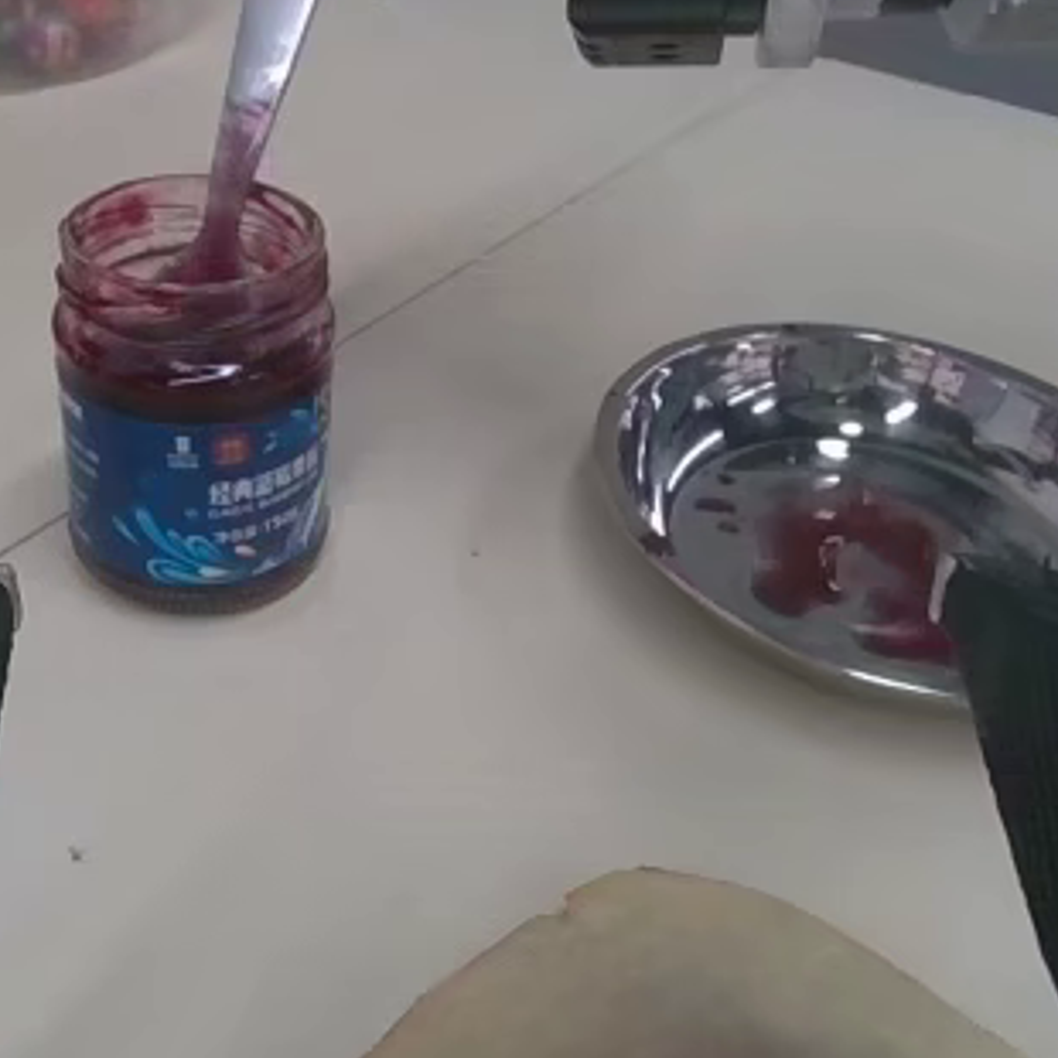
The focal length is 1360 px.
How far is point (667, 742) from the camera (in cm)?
27.1
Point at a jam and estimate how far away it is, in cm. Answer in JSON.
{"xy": [192, 377], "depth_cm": 25.8}
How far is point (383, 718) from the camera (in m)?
0.27
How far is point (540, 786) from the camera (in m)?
0.26
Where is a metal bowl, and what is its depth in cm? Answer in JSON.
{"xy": [807, 476], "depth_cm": 34.3}
